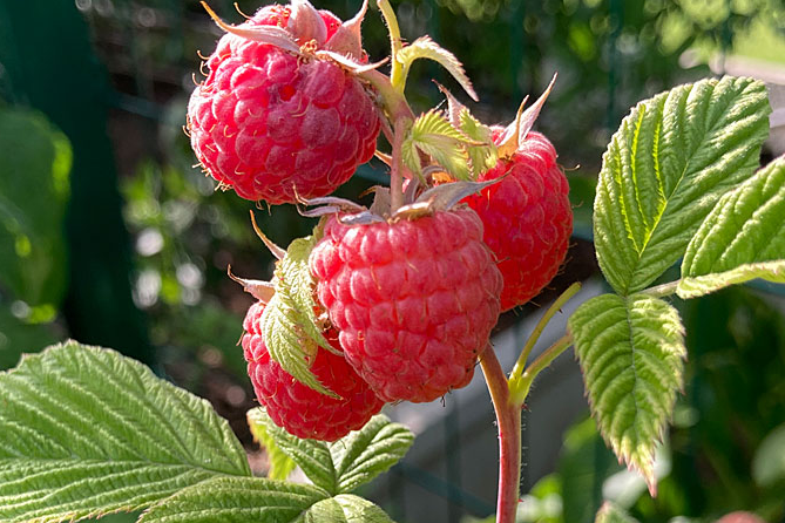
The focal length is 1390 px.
1. Does the raspberry cluster at [374, 255] have a width larger than 0.72 inches? Answer yes or no.
Yes
2. Does the ripe red raspberry at [283, 106] have a width larger than 2 inches? Answer yes or no.
No
3. Say how far the green leaf at [674, 172] is from the green calyx on berry at [308, 29]. Answer in inches.
They're about 1.8 inches apart.
4. How far from the camera would you say the ripe red raspberry at [283, 106] is (inches)?
That's 5.6 inches.
